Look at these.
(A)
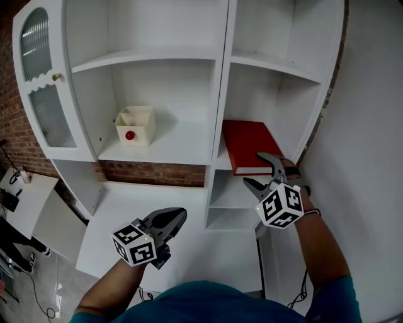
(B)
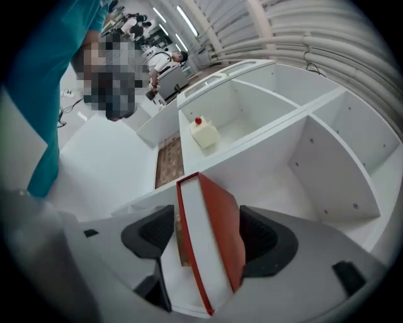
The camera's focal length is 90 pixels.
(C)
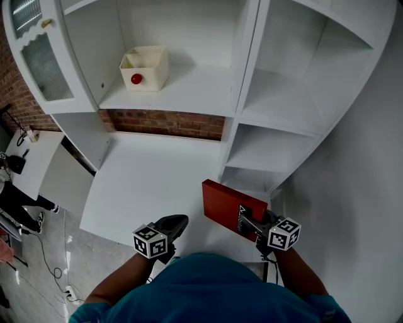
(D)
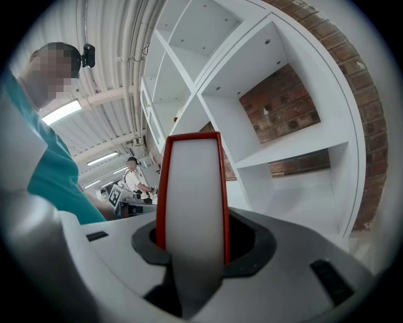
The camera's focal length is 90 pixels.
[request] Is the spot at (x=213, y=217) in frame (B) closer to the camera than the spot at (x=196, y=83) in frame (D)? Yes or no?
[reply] Yes
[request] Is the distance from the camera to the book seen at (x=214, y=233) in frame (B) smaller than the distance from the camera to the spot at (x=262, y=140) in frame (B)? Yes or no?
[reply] Yes
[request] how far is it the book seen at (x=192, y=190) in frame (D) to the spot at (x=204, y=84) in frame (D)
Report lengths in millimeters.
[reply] Approximately 280 mm
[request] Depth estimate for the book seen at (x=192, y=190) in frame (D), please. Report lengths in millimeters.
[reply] Approximately 85 mm
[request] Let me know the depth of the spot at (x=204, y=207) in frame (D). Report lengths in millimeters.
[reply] Approximately 80 mm
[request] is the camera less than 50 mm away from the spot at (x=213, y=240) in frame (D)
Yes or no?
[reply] No
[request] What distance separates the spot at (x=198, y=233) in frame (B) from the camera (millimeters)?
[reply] Approximately 82 mm
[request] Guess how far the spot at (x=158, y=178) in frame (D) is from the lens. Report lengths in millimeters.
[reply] Approximately 2603 mm
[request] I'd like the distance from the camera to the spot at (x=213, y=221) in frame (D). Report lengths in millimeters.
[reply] Approximately 75 mm
